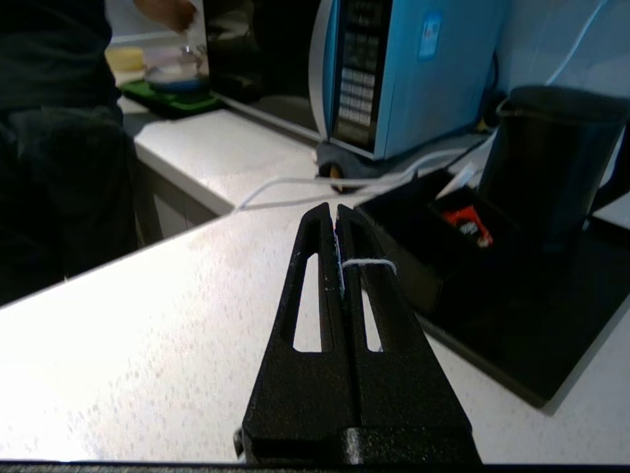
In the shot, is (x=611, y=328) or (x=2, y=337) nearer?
(x=2, y=337)

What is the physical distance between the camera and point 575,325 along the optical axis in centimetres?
44.4

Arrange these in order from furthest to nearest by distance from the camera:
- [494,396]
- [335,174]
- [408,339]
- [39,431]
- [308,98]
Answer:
[308,98] → [335,174] → [494,396] → [39,431] → [408,339]

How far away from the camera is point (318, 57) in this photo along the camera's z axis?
0.663 m

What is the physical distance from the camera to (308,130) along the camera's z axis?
76.7 centimetres

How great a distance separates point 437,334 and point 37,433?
1.184 ft

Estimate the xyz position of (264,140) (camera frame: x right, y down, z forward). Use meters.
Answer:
(-0.098, -0.184, 0.822)

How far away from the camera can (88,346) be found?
1.299ft

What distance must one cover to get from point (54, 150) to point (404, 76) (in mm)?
578

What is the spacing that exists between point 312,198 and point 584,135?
347mm

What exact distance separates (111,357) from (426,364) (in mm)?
385

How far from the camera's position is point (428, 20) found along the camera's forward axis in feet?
2.063

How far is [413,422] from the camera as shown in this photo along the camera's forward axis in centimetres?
6.8

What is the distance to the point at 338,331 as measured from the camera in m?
0.086

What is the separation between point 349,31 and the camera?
62.9cm

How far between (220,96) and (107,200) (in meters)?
0.328

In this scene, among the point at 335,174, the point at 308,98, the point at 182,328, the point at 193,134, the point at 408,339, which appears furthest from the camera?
the point at 193,134

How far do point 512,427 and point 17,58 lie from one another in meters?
0.824

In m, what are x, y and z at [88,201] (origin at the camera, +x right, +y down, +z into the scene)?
(-0.430, -0.067, 0.790)

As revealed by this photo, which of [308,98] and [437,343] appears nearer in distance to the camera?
[437,343]

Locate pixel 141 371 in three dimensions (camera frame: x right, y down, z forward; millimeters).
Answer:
(-158, 123, 377)

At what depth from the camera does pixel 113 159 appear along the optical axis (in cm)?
78.8
